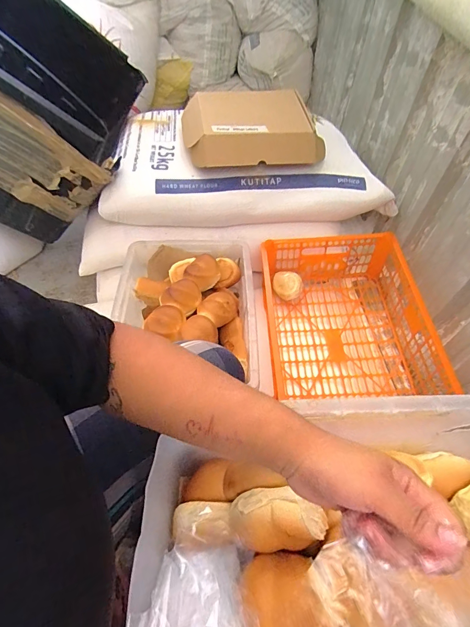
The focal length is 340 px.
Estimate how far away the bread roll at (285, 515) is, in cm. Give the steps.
Edge pixels: (229, 519), (327, 519)
Real size: about 9.2 cm
Apparent size = 327 - 229 = 98 px
Distance = focal length * real size / apparent size = 340 * 9.2 / 98 = 31.9 cm
